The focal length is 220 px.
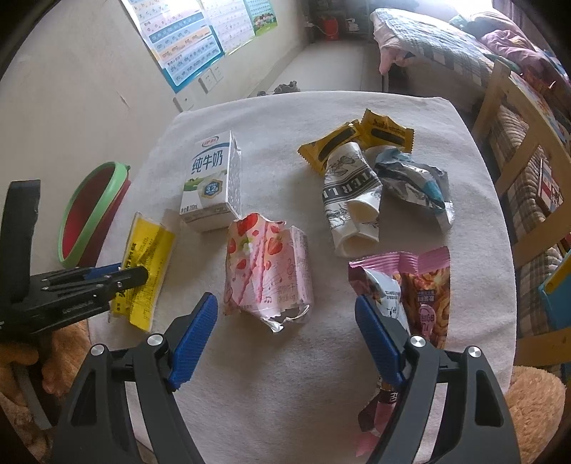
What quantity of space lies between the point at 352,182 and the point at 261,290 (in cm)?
11.2

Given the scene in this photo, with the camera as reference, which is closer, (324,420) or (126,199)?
(324,420)

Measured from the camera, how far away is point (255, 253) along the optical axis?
0.160 meters

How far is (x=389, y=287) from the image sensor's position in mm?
113

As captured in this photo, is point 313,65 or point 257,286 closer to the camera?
point 257,286

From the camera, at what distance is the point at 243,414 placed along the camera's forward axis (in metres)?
0.140

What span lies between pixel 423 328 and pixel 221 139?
25.9 centimetres

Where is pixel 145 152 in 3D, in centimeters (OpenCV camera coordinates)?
(-47.8, -30.4, 59.0)

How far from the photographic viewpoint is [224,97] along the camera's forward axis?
2.859 feet

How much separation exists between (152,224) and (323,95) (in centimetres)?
30.3

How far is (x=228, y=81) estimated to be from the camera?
33.59 inches

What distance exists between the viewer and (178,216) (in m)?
0.242

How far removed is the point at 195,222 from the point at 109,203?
0.212 metres

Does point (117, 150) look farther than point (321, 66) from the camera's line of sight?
No

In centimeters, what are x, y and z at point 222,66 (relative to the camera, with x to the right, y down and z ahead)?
(-30.4, -84.4, 77.3)

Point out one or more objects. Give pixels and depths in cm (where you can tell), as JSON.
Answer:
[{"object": "crushed paper cup", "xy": [351, 199], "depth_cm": 15.4}, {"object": "pink strawberry wrapper", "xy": [267, 272], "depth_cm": 15.8}, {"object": "wooden chair", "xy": [528, 150]}, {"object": "white milk carton", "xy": [212, 182], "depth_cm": 19.7}, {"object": "silver-blue wrapper", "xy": [416, 182], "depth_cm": 15.4}]

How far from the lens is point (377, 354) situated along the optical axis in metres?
0.080

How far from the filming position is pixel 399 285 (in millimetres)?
121
